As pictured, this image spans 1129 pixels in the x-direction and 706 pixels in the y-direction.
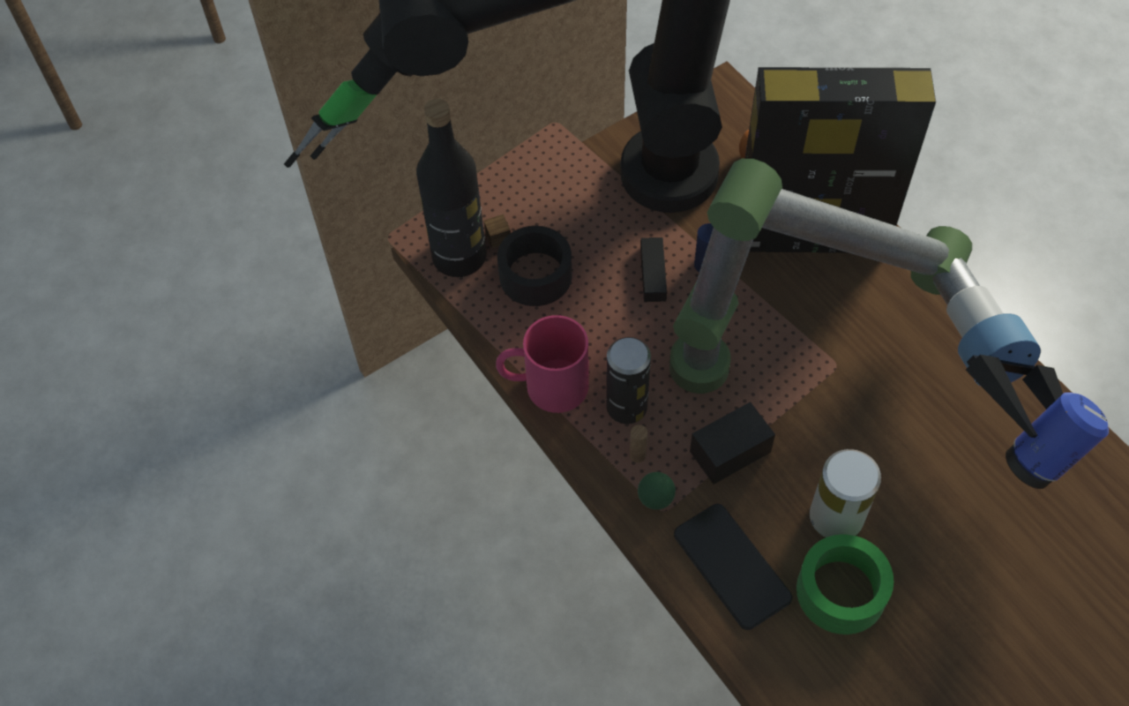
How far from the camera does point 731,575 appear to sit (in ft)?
5.221

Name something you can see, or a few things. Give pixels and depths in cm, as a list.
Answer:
- can (844, 493): 151.9 cm

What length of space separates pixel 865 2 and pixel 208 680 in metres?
2.051

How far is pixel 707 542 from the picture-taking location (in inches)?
63.55

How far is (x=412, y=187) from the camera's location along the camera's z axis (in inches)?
88.40

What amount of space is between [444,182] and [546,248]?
22.3 cm

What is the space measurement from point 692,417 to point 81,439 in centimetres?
136.1

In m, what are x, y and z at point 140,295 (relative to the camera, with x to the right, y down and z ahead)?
(-0.857, -0.117, 2.704)

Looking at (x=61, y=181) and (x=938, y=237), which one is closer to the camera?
(x=938, y=237)

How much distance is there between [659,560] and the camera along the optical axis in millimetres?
1612

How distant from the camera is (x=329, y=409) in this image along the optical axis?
2.559 meters

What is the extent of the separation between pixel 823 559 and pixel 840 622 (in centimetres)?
8.3

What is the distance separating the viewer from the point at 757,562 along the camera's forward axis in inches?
62.96

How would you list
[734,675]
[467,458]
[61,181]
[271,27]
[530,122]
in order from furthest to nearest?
[61,181] → [467,458] → [530,122] → [271,27] → [734,675]

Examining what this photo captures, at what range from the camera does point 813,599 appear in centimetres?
153.2

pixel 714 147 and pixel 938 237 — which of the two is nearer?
pixel 938 237

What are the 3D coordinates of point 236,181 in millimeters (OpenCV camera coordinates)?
(-699, -366, 2850)

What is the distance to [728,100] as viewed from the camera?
198.7 centimetres
